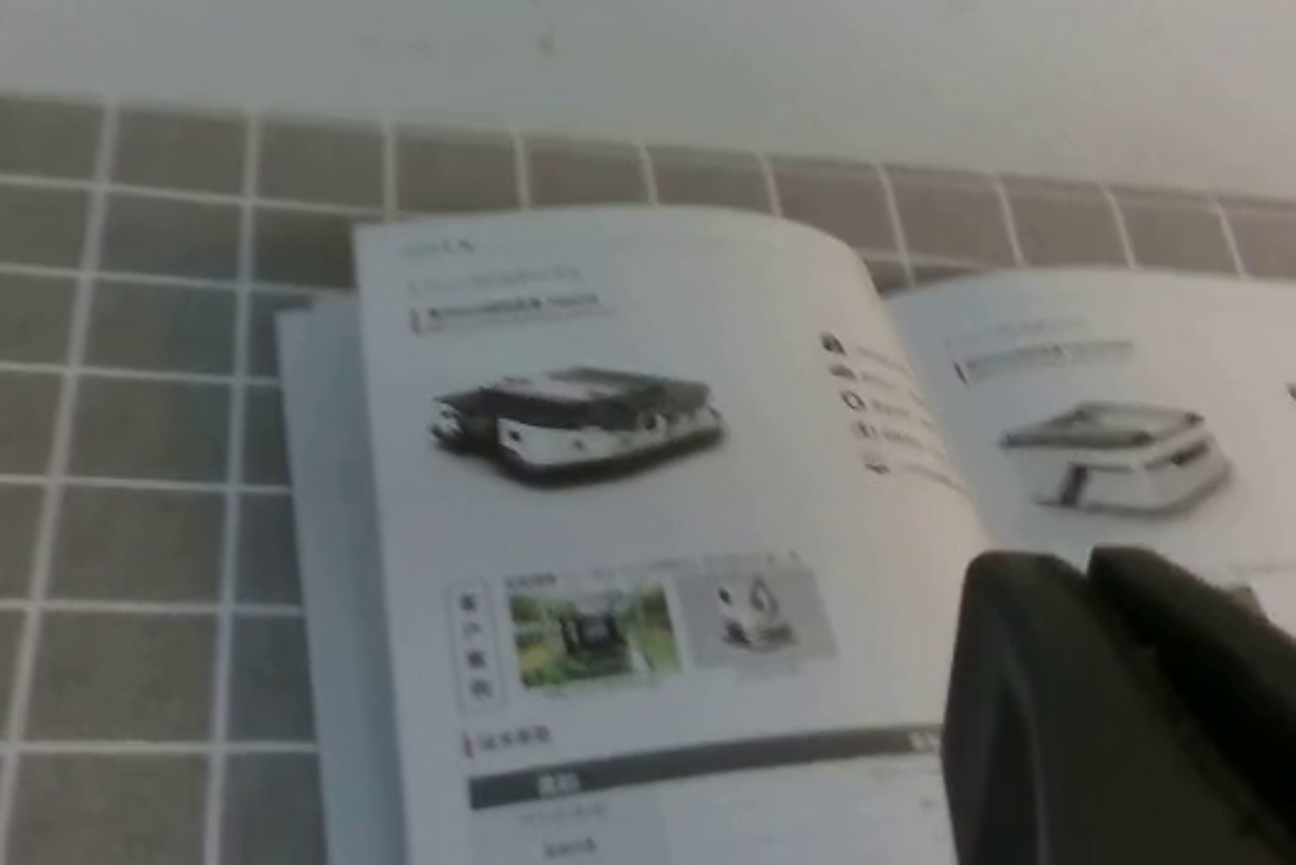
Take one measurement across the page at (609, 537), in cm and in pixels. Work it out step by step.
Real size: about 18.0 cm
Endpoints: (381, 537), (982, 537)
Apparent size = 982 - 381 = 601 px
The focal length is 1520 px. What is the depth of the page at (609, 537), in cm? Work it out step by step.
Depth = focal length * real size / apparent size = 1520 * 18.0 / 601 = 45.5 cm
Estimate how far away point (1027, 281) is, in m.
0.537
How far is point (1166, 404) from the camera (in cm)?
50.2
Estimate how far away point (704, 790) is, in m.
0.378
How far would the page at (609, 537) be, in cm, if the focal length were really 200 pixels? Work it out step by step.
Depth = focal length * real size / apparent size = 200 * 18.0 / 601 = 6.0 cm
